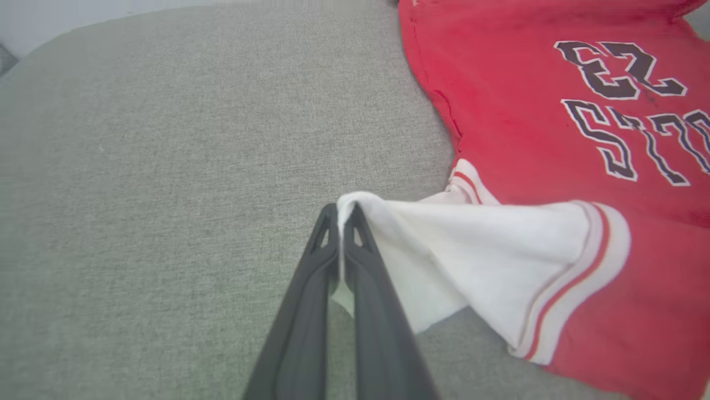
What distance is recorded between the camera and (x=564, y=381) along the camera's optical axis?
115 mm

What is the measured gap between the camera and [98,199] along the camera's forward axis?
0.154 meters

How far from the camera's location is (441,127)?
181 mm

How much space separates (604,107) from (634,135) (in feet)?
0.096

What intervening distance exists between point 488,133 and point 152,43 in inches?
12.11

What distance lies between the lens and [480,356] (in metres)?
0.119

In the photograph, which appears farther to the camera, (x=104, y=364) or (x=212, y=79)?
(x=212, y=79)

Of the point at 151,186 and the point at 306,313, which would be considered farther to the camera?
the point at 151,186

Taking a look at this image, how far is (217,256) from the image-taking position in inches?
5.40

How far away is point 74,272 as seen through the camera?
0.436ft

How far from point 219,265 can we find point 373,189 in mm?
90

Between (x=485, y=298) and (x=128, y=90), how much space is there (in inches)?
11.12

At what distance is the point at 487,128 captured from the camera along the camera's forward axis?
17.9cm

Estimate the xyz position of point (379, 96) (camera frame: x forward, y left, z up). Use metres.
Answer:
(0.197, -0.018, 0.069)

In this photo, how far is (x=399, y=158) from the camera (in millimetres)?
168

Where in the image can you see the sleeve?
(471, 250)

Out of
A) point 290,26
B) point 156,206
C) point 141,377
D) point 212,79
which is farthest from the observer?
point 290,26

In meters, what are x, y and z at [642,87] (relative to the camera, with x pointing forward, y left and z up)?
(0.207, -0.235, 0.084)
